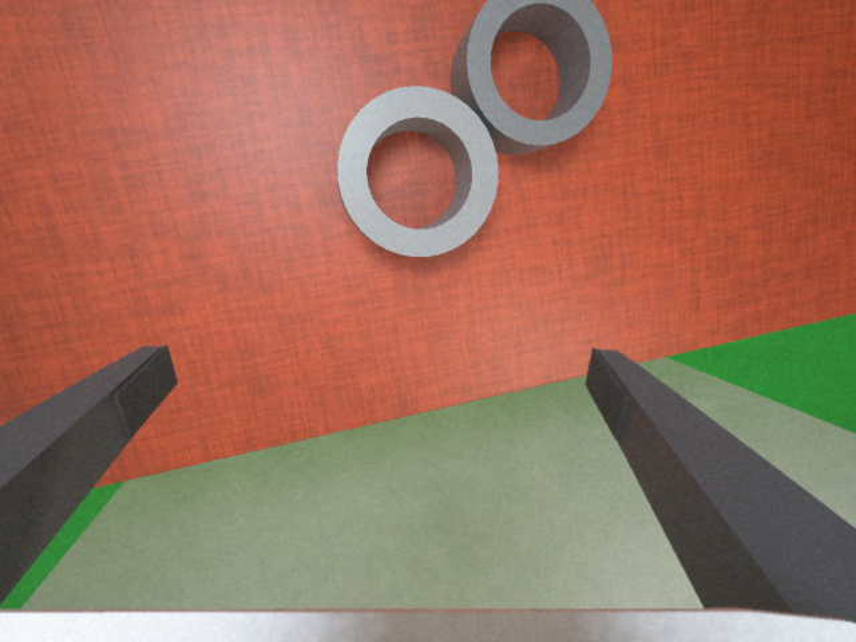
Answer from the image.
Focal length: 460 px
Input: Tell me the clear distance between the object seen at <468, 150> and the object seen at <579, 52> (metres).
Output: Roughly 0.004 metres.
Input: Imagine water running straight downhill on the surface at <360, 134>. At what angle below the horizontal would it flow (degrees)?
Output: Roughly 0°.
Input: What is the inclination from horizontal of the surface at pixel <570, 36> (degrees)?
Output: Roughly 90°.
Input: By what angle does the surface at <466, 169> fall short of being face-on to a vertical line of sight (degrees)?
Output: Roughly 89°.
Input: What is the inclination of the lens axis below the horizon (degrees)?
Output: Roughly 74°.
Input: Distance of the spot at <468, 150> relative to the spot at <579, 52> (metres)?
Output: Roughly 0.115 metres.
